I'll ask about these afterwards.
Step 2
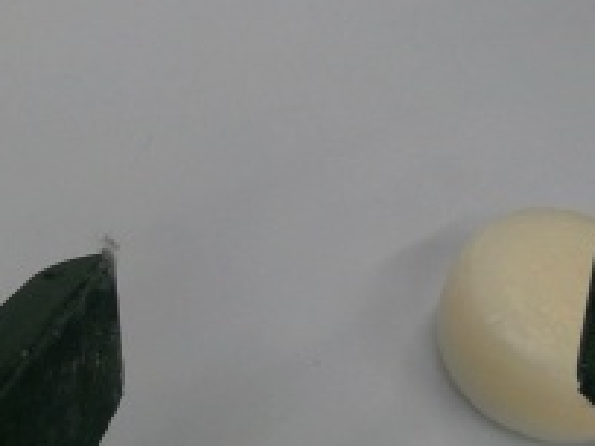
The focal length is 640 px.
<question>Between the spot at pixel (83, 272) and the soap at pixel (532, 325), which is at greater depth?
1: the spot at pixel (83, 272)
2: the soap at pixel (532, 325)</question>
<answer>2</answer>
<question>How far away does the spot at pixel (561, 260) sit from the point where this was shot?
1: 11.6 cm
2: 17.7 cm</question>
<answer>2</answer>
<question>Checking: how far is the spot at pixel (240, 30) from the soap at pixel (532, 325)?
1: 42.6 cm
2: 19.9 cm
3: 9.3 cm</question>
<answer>2</answer>
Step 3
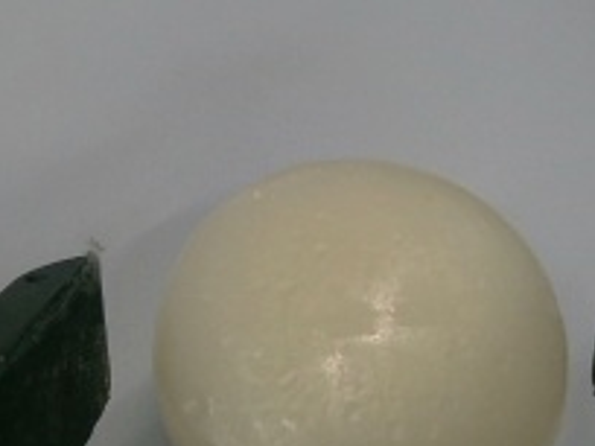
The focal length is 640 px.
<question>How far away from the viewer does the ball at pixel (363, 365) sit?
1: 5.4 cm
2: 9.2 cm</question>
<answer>2</answer>
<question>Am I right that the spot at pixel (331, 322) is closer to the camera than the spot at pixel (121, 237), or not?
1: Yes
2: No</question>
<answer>1</answer>
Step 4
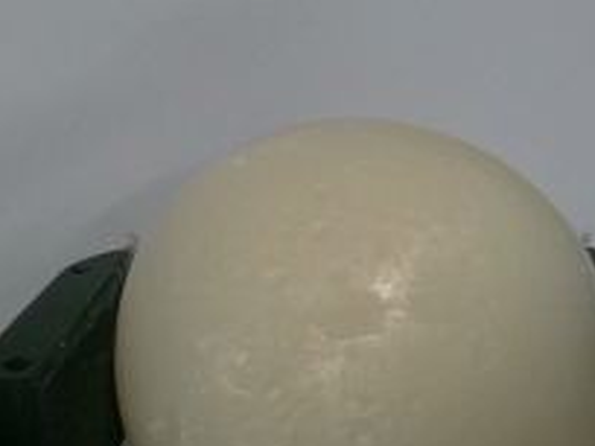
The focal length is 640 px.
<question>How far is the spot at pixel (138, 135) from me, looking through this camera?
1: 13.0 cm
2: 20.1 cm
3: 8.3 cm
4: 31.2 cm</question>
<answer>1</answer>
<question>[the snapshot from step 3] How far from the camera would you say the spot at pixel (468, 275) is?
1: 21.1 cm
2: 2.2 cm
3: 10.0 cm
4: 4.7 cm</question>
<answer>3</answer>
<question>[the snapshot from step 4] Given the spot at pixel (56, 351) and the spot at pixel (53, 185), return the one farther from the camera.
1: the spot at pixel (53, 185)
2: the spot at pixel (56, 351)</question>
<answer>1</answer>
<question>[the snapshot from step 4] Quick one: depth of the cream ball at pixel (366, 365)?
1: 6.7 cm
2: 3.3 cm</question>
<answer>1</answer>
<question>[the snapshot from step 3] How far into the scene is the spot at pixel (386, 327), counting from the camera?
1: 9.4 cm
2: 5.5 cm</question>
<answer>1</answer>
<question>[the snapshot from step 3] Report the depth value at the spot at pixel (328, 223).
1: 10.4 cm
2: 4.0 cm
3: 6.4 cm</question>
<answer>1</answer>
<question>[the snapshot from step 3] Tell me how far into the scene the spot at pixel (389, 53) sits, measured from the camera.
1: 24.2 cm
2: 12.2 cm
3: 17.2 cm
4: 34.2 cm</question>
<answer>3</answer>
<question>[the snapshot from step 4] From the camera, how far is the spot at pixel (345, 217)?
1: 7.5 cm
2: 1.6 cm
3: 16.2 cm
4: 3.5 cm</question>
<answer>1</answer>
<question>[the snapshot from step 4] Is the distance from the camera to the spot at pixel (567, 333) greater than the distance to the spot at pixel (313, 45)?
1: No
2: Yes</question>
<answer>1</answer>
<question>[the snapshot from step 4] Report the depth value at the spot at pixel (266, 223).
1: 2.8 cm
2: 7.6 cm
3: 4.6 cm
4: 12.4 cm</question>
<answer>2</answer>
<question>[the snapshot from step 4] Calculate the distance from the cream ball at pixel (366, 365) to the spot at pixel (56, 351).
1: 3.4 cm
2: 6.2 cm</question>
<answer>1</answer>
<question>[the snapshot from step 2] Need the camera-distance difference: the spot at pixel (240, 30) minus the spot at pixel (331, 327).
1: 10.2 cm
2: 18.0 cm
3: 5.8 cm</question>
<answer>1</answer>
